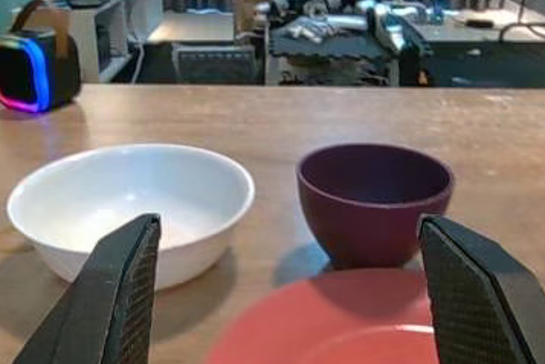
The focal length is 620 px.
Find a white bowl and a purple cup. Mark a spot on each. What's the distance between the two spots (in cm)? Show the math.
White bowl: pixel (83, 195), depth: about 44.4 cm
Purple cup: pixel (374, 236), depth: about 36.6 cm
Difference in the image plane: about 19.0 cm
Depth difference = 44.4 - 36.6 = 7.8 cm
Straight-line distance = sqrt(difference in the image plane^2 + depth difference^2) = sqrt(19.0^2 + 7.8^2) = 20.5 cm
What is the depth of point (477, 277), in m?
0.084
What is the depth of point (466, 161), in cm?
55.4
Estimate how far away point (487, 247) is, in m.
0.091
